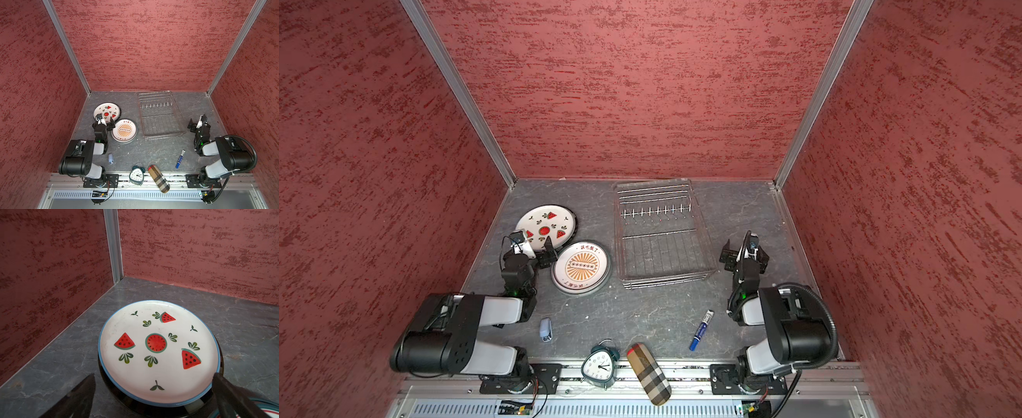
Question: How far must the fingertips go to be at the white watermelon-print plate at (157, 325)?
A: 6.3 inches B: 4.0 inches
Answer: A: 6.3 inches

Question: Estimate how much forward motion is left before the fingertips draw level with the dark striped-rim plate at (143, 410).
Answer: 0.7 inches

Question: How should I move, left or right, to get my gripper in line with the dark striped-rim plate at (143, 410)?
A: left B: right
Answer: A: left

